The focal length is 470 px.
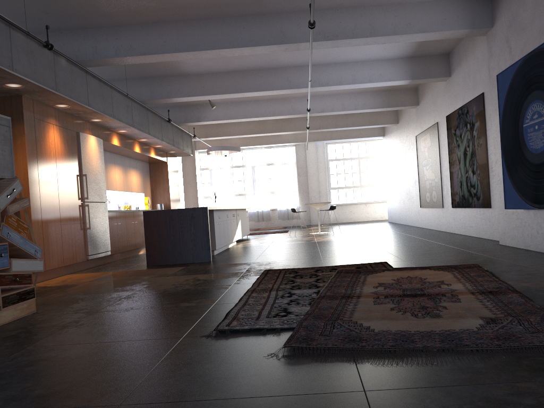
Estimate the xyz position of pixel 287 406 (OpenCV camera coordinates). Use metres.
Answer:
(-0.02, 0.81, 1.98)

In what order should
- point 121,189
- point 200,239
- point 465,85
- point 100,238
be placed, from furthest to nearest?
point 121,189
point 465,85
point 100,238
point 200,239

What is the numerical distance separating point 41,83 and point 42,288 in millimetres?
2759

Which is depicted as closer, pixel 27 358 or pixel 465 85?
pixel 27 358

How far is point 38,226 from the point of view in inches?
272

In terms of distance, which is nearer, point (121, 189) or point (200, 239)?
point (200, 239)

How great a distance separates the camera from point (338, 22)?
7.53 m

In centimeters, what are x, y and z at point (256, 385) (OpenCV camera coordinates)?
(-17, 82, 224)

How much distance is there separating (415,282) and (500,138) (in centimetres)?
403

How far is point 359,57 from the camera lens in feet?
33.3

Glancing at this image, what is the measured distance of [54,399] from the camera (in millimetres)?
2236

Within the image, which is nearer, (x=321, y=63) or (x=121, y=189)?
(x=321, y=63)

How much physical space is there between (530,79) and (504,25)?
124 cm

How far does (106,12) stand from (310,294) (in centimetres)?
554

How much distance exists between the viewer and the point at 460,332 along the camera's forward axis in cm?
277

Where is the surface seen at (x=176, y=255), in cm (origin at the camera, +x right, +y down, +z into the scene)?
(-202, 72, 823)

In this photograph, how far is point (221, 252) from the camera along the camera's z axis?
9943 mm

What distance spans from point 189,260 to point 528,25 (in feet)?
20.6

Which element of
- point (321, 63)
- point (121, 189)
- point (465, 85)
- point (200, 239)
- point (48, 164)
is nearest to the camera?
point (48, 164)

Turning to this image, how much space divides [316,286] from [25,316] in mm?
2783

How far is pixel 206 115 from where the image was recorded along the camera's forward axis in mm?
13428

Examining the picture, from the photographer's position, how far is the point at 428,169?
12.7 meters

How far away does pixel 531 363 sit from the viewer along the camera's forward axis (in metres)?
2.28
